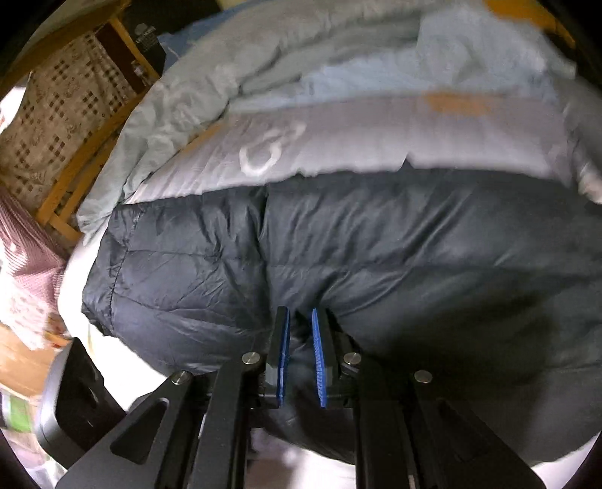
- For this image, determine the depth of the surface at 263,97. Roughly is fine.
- Around 46 centimeters
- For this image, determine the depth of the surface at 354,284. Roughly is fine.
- Around 12 centimeters
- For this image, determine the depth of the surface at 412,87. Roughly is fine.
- Around 29 centimeters
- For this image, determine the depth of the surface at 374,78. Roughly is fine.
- Around 32 centimeters
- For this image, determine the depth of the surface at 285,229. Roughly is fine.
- Around 14 centimeters
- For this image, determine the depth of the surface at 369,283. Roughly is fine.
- Around 12 centimeters
